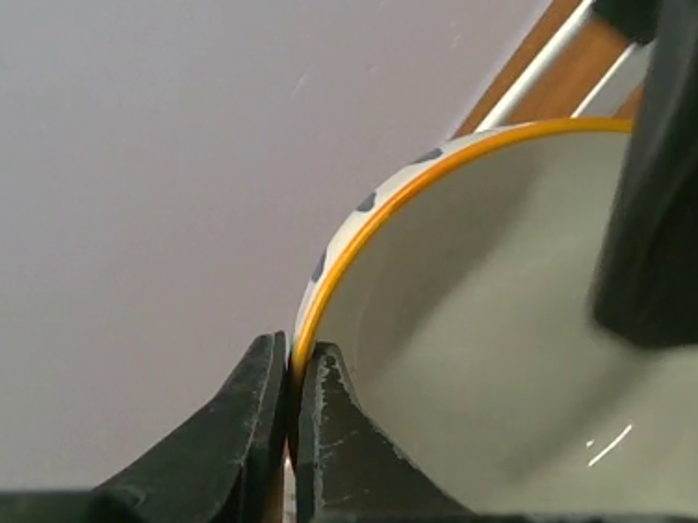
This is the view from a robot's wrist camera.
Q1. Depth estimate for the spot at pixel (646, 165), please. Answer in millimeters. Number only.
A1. 73

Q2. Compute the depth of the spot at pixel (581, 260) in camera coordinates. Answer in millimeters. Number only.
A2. 162

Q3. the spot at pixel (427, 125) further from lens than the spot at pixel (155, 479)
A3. yes

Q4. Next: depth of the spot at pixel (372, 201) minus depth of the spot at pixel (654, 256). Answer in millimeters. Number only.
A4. 53

